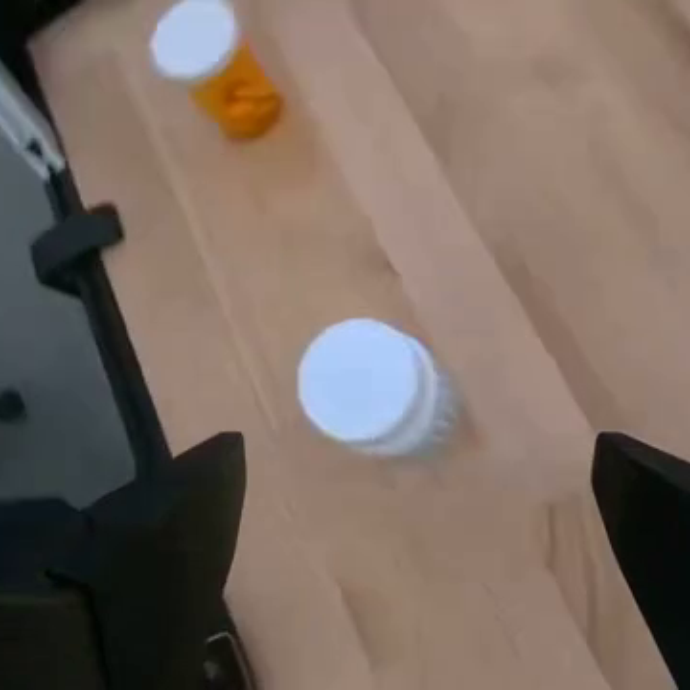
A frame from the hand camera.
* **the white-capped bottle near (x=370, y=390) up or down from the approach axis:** down
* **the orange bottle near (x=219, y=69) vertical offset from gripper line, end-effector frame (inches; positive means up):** 3.0
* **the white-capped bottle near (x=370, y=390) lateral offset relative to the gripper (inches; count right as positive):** -0.4
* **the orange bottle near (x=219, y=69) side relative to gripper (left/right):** left
